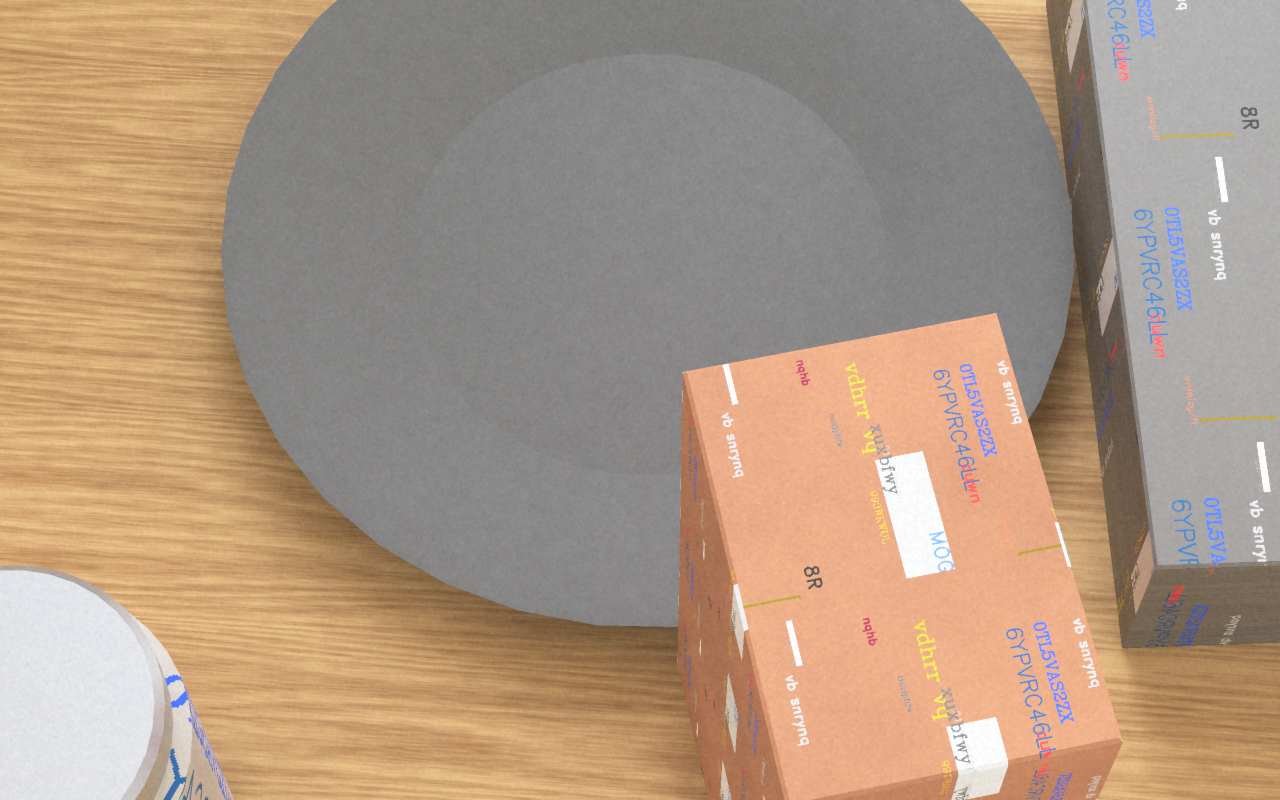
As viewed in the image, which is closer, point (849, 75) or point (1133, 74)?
point (1133, 74)

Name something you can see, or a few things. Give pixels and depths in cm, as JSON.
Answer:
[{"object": "plate", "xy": [608, 249], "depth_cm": 77.0}]

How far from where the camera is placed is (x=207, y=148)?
2.589 feet

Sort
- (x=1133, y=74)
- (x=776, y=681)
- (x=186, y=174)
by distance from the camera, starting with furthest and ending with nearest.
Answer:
(x=186, y=174)
(x=1133, y=74)
(x=776, y=681)

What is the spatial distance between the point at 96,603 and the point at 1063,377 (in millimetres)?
276

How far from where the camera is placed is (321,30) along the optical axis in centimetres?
78.3

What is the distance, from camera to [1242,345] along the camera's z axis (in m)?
0.700

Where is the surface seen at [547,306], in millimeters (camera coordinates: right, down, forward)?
(-25, -25, 762)

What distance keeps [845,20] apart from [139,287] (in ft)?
0.682

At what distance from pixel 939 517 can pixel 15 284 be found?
317mm

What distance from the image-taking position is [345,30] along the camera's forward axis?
78.5 centimetres

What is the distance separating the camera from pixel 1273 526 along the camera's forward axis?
0.679 metres

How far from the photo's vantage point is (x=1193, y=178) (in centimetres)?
72.1

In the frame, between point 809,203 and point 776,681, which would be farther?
point 809,203

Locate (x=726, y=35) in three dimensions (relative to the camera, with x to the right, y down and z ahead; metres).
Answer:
(0.024, -0.102, 0.796)

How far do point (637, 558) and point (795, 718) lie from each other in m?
0.185

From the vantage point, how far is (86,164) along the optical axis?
78.7 centimetres

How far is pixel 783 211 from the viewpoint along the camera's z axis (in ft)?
2.542
